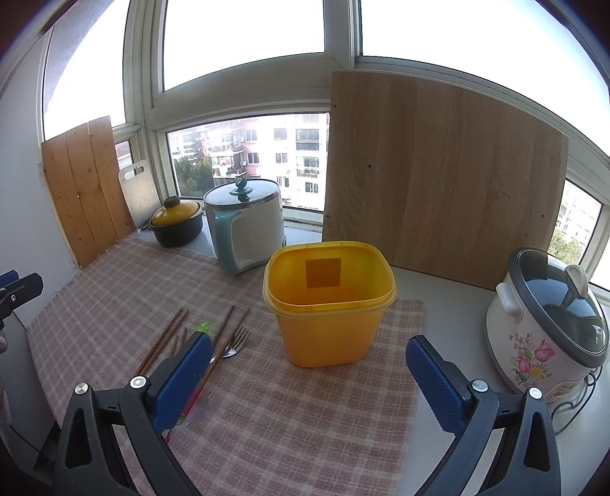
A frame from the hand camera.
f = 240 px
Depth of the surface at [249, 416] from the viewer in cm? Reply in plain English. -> It's 25.1 cm away.
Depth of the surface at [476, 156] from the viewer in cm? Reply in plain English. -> It's 33.0 cm away.
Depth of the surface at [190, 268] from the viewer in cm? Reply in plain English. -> It's 50.2 cm away.
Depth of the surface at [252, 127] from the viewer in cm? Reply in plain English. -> It's 58.4 cm away.
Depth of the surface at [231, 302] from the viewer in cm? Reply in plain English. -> It's 41.9 cm away.
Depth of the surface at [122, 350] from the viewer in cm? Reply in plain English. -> It's 31.1 cm away.
